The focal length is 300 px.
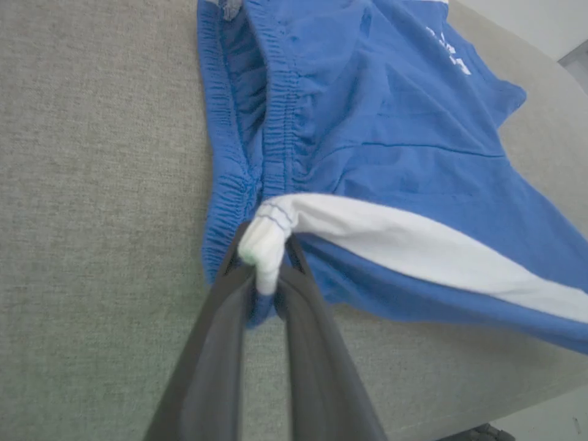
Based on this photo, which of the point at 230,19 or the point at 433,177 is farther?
the point at 433,177

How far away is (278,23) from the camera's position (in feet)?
0.567

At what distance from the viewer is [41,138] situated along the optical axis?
0.112 m

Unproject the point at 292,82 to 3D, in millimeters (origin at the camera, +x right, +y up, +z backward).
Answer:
(-1, 74, -160)

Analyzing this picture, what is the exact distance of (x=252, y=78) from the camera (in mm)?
164

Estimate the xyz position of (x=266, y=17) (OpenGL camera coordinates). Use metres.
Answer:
(-0.016, 0.118, -0.167)

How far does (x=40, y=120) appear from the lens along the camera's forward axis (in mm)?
113

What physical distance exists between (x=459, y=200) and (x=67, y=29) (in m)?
0.263

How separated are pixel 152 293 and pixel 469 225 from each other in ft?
0.691

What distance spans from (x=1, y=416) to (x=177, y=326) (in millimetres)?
68

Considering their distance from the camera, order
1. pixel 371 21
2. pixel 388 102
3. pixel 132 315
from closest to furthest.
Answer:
pixel 132 315
pixel 388 102
pixel 371 21

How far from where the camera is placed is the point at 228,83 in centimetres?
15.8

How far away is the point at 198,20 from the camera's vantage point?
6.36 inches

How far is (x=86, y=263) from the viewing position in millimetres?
112

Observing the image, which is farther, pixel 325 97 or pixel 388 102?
pixel 388 102

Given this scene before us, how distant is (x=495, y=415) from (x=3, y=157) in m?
0.320

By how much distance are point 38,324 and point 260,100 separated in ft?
0.474

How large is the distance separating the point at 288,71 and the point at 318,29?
5.8cm

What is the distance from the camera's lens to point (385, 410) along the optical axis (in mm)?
170

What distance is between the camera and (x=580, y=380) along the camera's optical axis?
0.263 meters

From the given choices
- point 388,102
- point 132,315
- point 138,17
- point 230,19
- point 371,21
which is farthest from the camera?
point 371,21

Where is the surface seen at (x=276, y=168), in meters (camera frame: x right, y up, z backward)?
(-0.009, 0.026, -0.148)

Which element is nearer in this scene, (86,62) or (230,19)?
(86,62)
